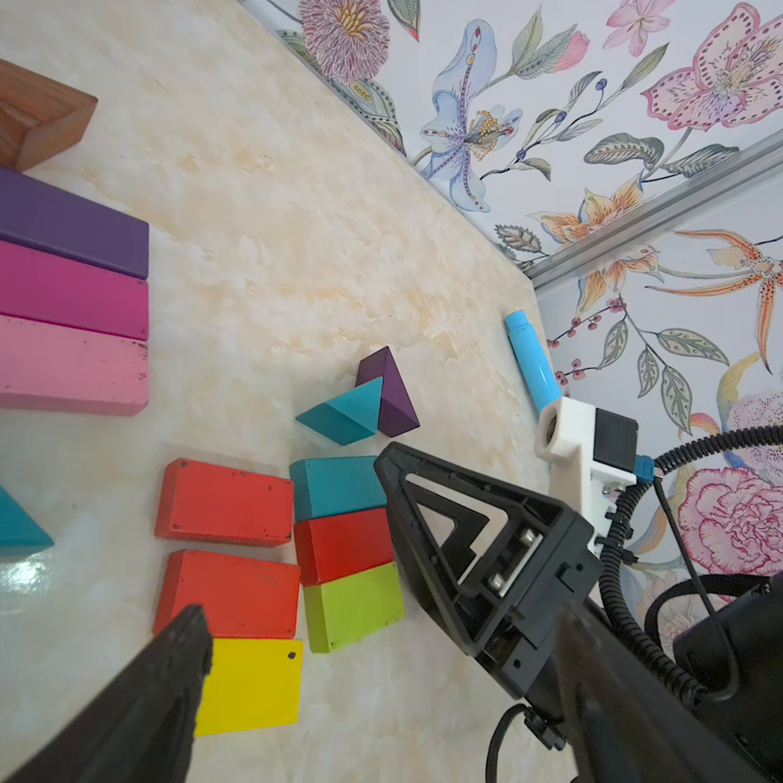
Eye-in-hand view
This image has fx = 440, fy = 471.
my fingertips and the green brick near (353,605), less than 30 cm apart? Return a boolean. true
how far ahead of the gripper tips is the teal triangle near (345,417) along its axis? About 15.5 cm.
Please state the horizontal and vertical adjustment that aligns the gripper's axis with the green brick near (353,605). It's 1.6 cm left and 11.5 cm down.
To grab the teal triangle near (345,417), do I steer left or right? That's left.
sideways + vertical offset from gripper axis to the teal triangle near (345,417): It's 2.3 cm left and 4.3 cm down.
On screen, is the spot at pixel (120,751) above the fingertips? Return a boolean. False.
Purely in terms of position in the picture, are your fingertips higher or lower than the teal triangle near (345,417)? The fingertips are lower in the picture.
